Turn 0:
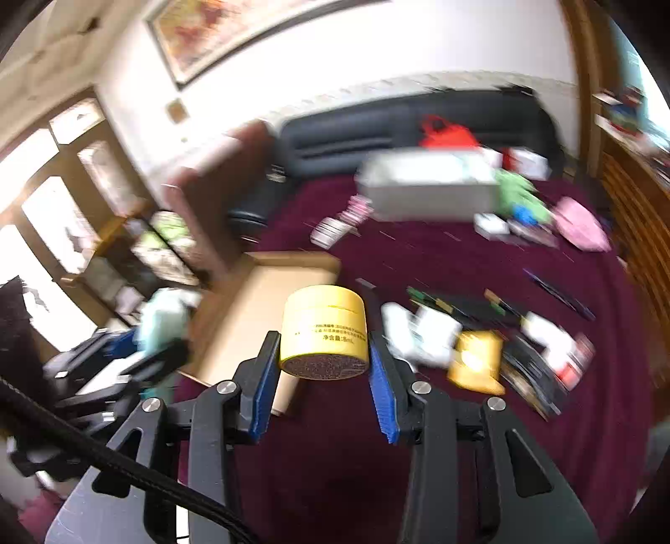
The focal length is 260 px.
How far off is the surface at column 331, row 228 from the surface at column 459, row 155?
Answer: ~38.4cm.
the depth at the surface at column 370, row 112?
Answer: ~126.7cm.
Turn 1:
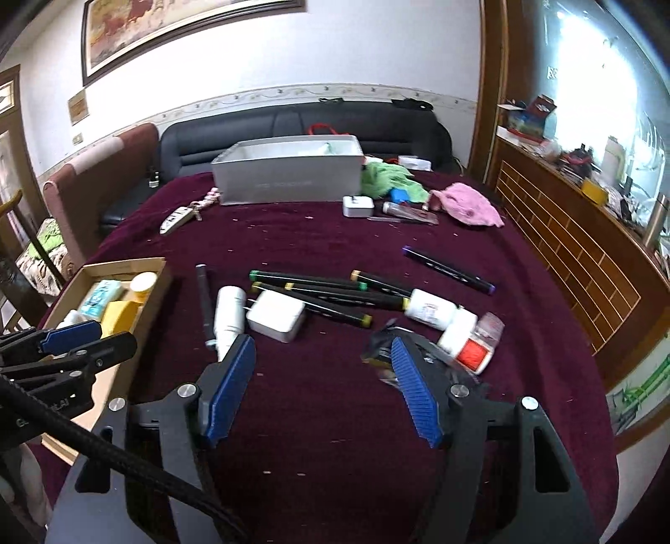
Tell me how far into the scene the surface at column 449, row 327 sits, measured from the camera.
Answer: ~23.7cm.
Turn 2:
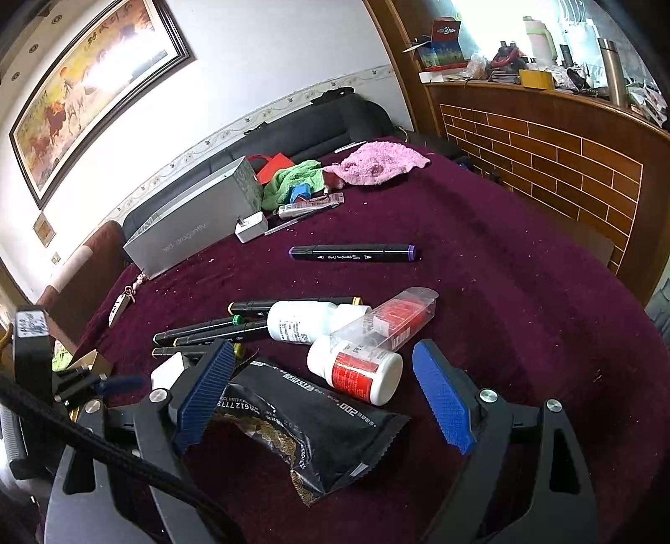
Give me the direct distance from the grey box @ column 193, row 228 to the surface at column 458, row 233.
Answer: ~40.9cm.
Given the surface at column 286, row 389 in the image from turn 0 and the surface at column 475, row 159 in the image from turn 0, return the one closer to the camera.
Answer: The surface at column 286, row 389 in the image from turn 0.
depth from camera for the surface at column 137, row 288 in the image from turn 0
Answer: ~80.0cm.
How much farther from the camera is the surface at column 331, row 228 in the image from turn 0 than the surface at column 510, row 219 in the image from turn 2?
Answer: 39.4cm.
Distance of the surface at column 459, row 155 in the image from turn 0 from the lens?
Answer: ~53.2cm.
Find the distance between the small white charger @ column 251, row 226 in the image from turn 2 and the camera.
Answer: ~37.8cm.
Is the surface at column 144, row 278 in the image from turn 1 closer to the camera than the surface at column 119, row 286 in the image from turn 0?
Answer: Yes.
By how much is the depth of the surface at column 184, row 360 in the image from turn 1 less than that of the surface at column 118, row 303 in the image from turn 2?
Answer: 17.7cm.
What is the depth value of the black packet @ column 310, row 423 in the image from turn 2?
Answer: ~12.2cm.
